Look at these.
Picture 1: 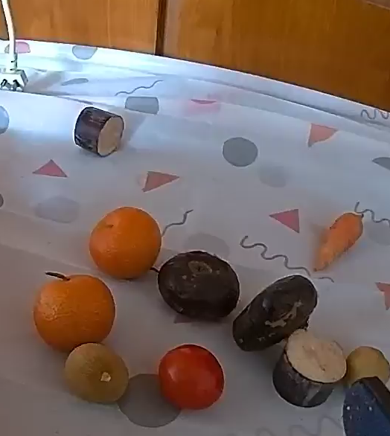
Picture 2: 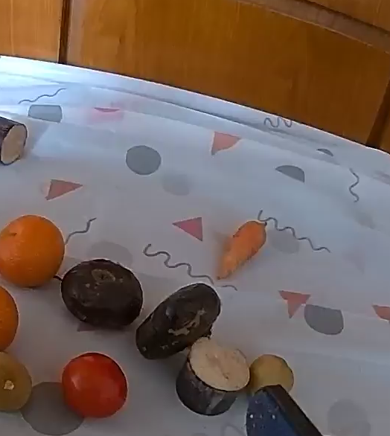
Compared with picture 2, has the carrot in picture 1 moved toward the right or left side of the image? right
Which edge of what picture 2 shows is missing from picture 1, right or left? right
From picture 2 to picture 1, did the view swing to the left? yes
